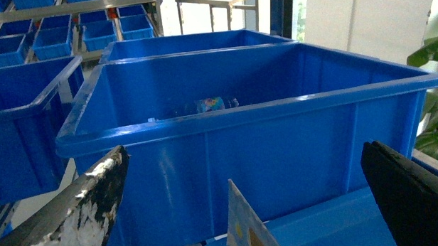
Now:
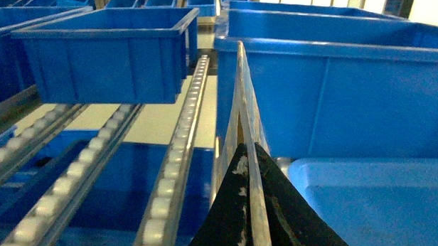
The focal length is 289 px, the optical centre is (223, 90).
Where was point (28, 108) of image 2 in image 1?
out of view
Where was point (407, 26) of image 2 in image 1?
[290, 48]
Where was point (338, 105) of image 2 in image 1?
[229, 175]
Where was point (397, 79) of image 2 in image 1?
[283, 133]
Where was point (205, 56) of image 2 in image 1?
hidden
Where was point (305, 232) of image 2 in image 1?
on the gripper
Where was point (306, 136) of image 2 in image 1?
[204, 216]
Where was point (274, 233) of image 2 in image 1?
on the gripper
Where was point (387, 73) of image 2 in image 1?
[271, 130]
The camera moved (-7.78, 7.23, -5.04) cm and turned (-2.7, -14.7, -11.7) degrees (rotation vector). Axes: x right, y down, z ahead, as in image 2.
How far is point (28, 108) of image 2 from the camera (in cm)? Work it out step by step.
Match in image 1: out of view, so can't triangulate
Estimated depth ≈ 65.6 cm
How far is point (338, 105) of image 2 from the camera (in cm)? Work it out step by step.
Match in image 1: (229, 175)
Lens distortion: small
With the camera's turn undone = (229, 175) rotated by (2.7, 14.7, 11.7) degrees = (287, 170)
Parallax in y = 170 - 105 = 65 px
Pixels from centre = 170 - 90 = 80 px
Depth = (focal length · move down - pixels from centre · move ahead) / parallax = (289 · 7.23 - 80 · (-5.04)) / 65 = (2089.47 - (-403.2)) / 65 = 2492.67 / 65 = 38.3 cm
